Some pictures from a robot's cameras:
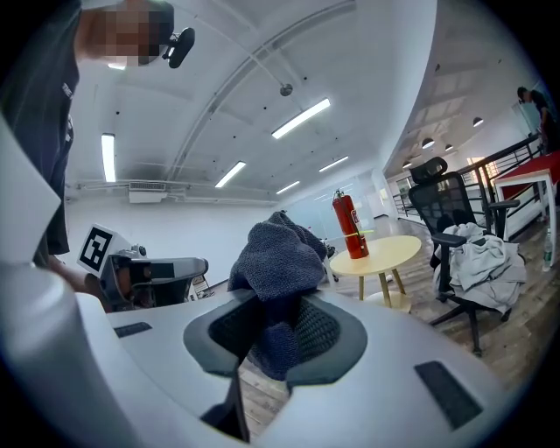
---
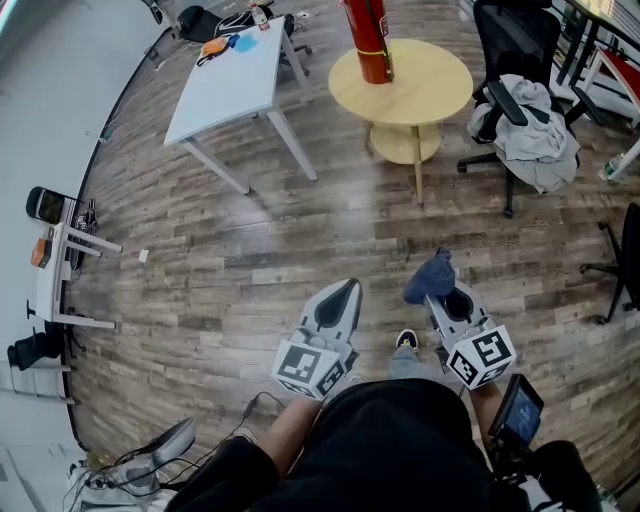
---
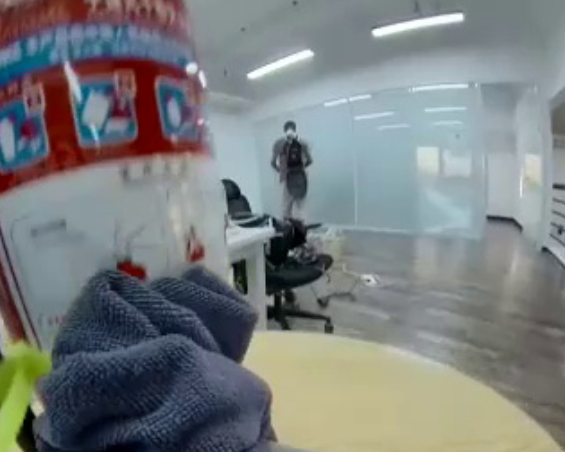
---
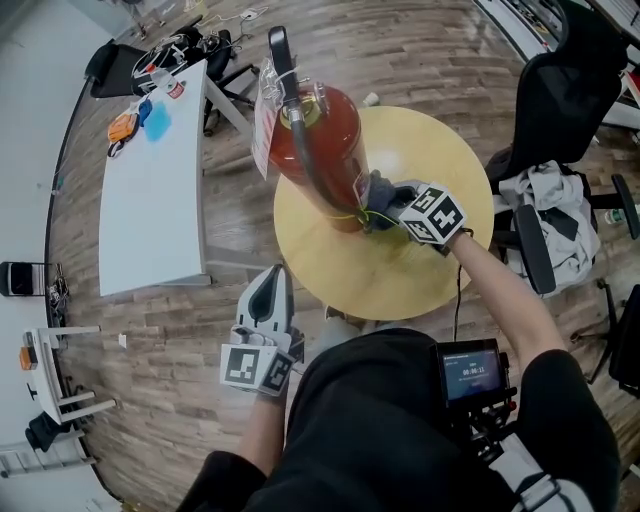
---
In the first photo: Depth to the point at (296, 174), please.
I'd estimate 6.38 meters.

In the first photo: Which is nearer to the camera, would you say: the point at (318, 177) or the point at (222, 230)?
The point at (222, 230), I think.

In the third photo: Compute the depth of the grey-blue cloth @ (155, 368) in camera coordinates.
Estimated at 0.07 meters.

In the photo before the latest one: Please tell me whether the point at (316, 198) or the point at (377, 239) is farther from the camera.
That would be the point at (316, 198).

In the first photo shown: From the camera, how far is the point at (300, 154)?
4.90 meters or so.

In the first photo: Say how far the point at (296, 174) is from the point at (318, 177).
Roughly 1.14 meters.

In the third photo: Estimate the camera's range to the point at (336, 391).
Looks like 0.29 meters.

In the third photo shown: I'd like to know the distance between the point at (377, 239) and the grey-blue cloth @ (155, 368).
4.84 meters

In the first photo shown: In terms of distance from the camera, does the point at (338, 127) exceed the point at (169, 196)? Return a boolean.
True

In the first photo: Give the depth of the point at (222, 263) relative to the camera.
Its depth is about 4.28 meters.

